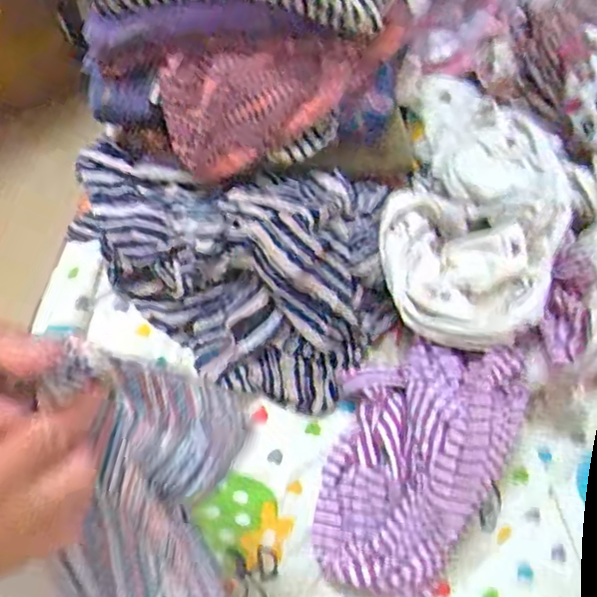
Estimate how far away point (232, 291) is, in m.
0.531
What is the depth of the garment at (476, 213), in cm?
56.1
